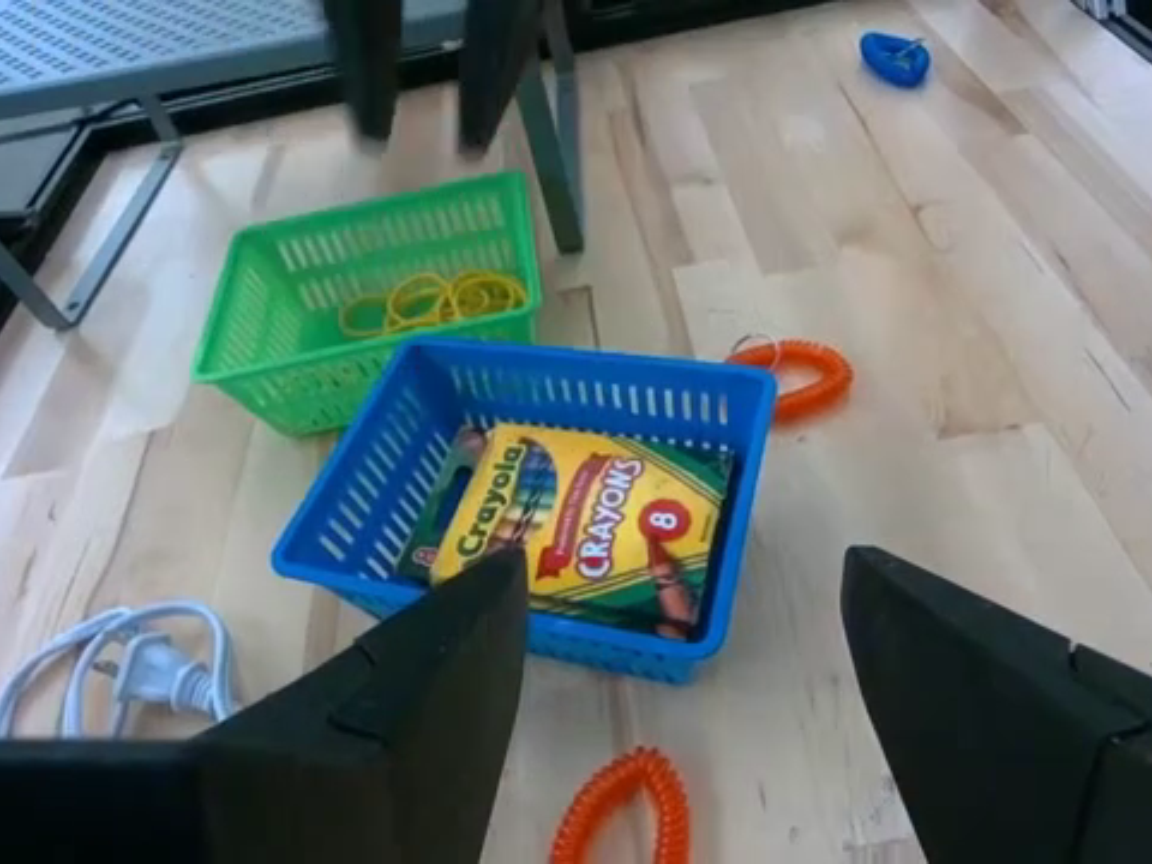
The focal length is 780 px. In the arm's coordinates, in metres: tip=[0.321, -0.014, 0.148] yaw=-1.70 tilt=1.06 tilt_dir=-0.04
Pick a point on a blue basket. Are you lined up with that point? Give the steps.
Blue basket: pixel (690, 404)
Where the gripper would land if lowered vertically: (735, 851)
Error right in the image ≈ -0.002 m
Error up in the image ≈ 0.146 m
Image right, in the arm's axes = (cos(yaw), sin(yaw)) = (cos(-1.70), sin(-1.70)) = (-0.129, -0.992)
Image up, in the arm's axes = (-sin(yaw), cos(yaw)) = (0.992, -0.129)
Move = error right × image right + error up × image up = -0.002 × (-0.129, -0.992) + 0.146 × (0.992, -0.129) = (0.145, -0.017) m
Target = tip + move = (0.321, -0.014) + (0.145, -0.017) = (0.466, -0.031) m
Length of the move = √(0.145² + (-0.017)²) = 0.146 m
Lined up (within 0.02 m)? 0.146 ≥ 0.02, so no
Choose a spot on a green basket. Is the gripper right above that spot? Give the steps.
Green basket: pixel (315, 260)
Where the gripper would land if lowered vertically: (735, 851)
Error right in the image ≈ -0.190 m
Error up in the image ≈ 0.277 m
Image right, in the arm's axes = (cos(yaw), sin(yaw)) = (cos(-1.70), sin(-1.70)) = (-0.129, -0.992)
Image up, in the arm's axes = (-sin(yaw), cos(yaw)) = (0.992, -0.129)
Move = error right × image right + error up × image up = -0.190 × (-0.129, -0.992) + 0.277 × (0.992, -0.129) = (0.299, 0.153) m
Target = tip + move = (0.321, -0.014) + (0.299, 0.153) = (0.620, 0.139) m
Length of the move = √(0.299² + 0.153²) = 0.336 m
Lined up (within 0.02 m)? 0.336 ≥ 0.02, so no
